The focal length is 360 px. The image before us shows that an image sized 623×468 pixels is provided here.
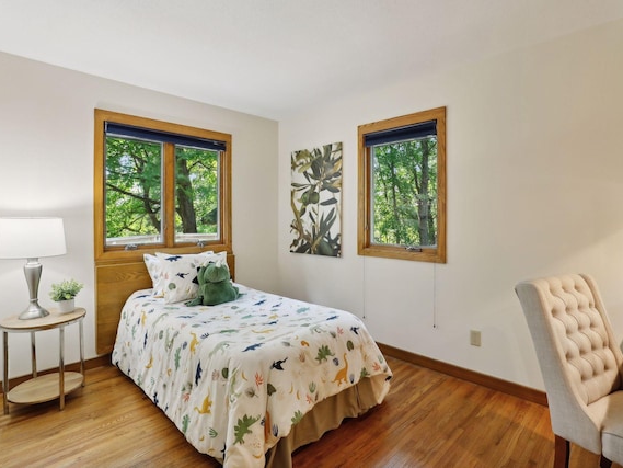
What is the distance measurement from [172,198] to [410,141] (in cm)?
228

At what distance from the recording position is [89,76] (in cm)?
295

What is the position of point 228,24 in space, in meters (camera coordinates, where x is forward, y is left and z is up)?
(2.20, 0.51, 1.28)

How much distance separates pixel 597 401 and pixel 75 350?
3454 millimetres

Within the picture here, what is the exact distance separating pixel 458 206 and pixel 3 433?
3.29m

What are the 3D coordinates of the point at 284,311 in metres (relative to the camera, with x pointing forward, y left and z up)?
(2.54, 0.19, -0.55)

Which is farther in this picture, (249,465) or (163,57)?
(163,57)

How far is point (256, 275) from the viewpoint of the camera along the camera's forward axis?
13.4 ft

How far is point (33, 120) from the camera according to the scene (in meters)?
2.72

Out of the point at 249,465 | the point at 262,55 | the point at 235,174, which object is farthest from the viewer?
the point at 235,174

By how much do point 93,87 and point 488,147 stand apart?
3.15 m

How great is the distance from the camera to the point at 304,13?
2.07 m

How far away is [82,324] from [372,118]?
9.79 feet

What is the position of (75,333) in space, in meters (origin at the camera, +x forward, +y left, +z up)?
(2.94, 1.89, -0.80)

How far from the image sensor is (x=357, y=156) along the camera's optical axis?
338 cm

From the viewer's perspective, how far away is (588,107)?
2.11 metres

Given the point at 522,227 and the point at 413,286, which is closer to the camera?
the point at 522,227

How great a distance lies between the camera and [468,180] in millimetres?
2646

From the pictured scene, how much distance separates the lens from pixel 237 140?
3884 millimetres

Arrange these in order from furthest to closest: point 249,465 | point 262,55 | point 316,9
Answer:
1. point 262,55
2. point 316,9
3. point 249,465

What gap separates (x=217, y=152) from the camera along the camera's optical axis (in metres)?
3.82

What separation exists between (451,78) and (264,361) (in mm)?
2462

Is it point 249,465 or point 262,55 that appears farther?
point 262,55
